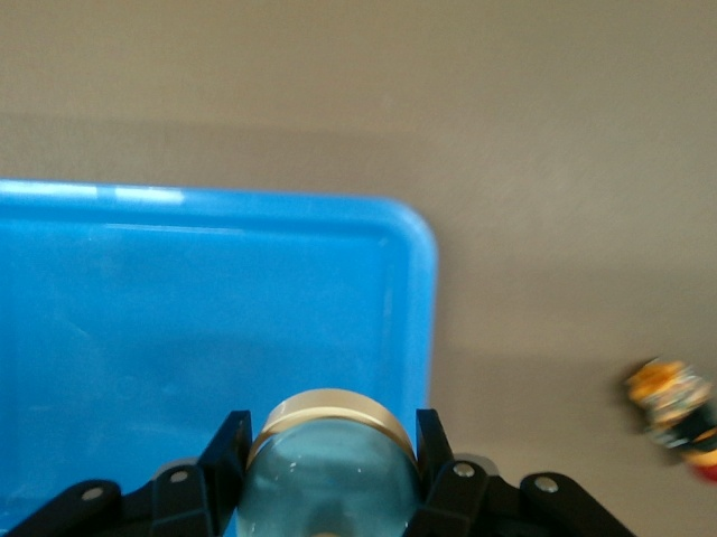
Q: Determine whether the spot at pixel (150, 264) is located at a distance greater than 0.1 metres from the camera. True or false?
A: True.
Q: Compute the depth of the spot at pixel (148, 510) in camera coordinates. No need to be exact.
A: 0.10 metres.
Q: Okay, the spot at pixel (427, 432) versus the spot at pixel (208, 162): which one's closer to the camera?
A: The spot at pixel (427, 432).
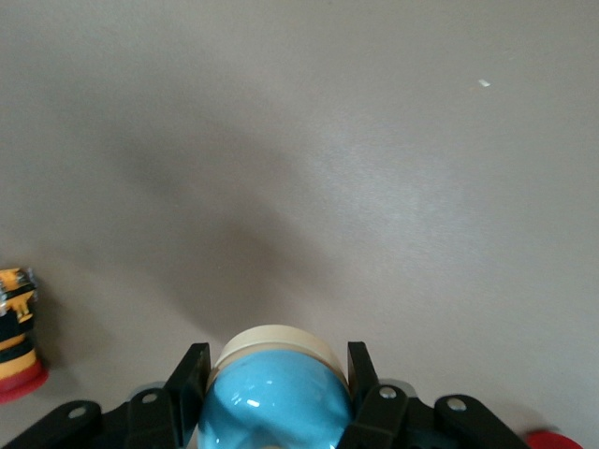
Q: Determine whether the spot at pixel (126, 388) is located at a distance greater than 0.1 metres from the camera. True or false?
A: True.
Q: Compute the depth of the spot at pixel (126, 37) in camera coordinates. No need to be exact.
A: 0.21 metres.
